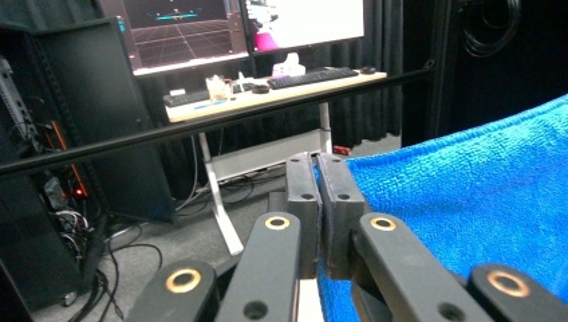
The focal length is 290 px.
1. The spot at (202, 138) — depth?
The depth is 5 feet.
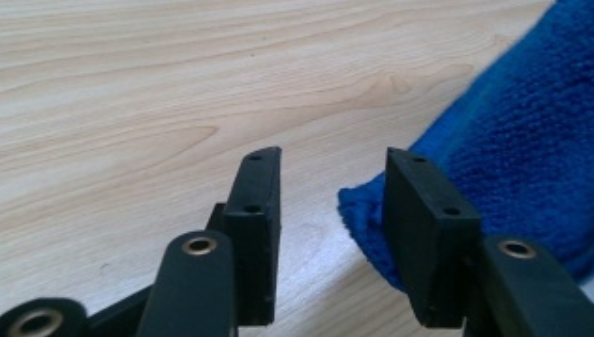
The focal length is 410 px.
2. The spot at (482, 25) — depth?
The depth is 1 foot.
